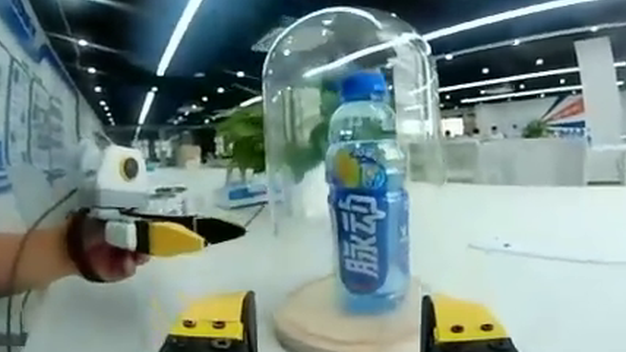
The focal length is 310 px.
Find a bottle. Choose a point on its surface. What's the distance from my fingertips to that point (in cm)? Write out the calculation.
Where the fingertips would meet: pixel (365, 272), depth ≈ 12.8 cm
Bottle: pixel (364, 159), depth ≈ 23.4 cm
Forward = object depth - fingertip depth = 23.4 - 12.8 = 10.6 cm
Right of the fingertips ≈ 0.7 cm
Down from the fingertips ≈ -4.5 cm
Distance = sqrt(forward^2 + right^2 + down^2) = sqrt(10.6^2 + 0.7^2 + (-4.5)^2) = 11.5 cm
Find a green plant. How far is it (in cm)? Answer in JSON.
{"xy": [537, 129], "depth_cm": 304.5}
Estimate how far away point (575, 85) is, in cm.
415.9
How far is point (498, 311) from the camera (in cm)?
23.3
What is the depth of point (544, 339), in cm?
17.1
